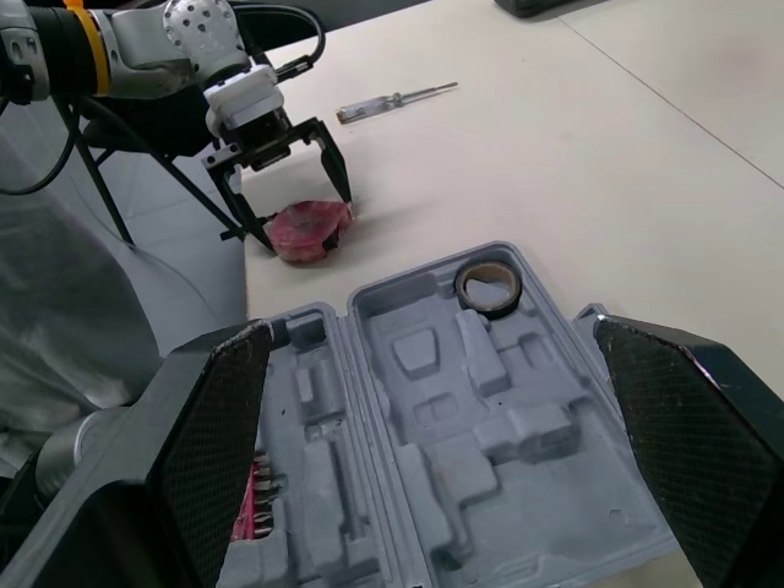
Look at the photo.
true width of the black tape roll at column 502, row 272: 0.044 meters
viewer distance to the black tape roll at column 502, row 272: 0.322 meters
